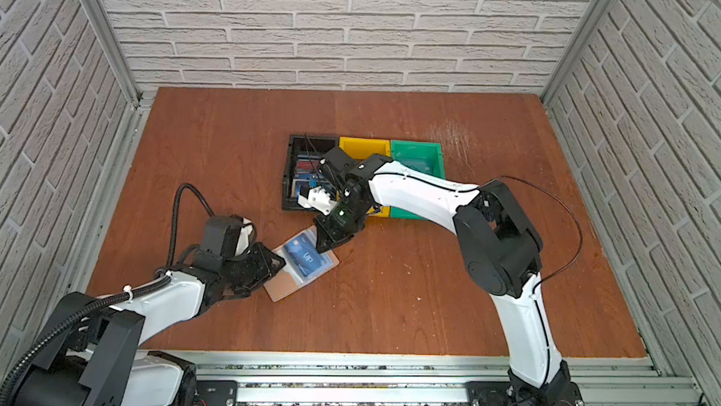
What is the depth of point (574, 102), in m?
1.18
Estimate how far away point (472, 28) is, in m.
1.13
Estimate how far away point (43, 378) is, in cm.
42.7
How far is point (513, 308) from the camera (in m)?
0.59
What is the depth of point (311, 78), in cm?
123.9
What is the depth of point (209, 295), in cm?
66.5
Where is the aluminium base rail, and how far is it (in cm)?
(285, 400), 77.1 cm
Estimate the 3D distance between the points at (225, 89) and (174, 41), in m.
0.19
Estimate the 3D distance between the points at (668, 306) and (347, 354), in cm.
63.2
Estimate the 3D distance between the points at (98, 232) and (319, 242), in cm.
51.1
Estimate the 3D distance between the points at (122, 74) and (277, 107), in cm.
42.8
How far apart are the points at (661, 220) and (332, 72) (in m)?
0.82
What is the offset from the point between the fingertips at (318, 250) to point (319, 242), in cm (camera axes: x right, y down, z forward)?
0.1, -2.2, -1.7
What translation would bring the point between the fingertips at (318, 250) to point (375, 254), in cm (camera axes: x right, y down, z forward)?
12.4, 1.5, 2.8
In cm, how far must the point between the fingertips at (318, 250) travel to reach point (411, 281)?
20.5
